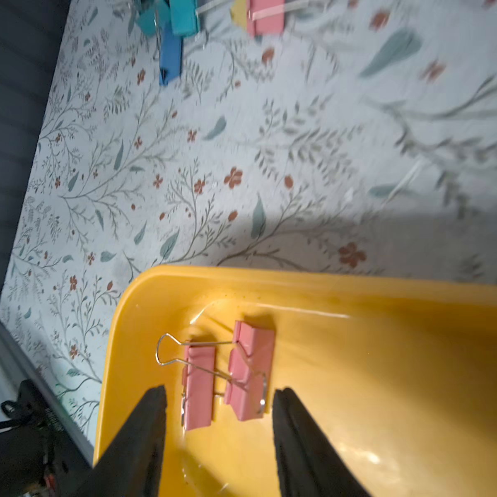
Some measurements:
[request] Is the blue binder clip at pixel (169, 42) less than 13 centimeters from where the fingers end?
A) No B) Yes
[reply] A
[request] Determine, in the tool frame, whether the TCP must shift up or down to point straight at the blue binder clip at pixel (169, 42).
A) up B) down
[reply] A
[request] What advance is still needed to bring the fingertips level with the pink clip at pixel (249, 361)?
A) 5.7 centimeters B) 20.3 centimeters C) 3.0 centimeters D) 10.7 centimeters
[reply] A
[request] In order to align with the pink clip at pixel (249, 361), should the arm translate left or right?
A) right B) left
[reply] A
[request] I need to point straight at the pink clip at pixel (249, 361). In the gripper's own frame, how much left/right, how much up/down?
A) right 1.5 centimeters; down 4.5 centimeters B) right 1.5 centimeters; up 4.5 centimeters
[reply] A
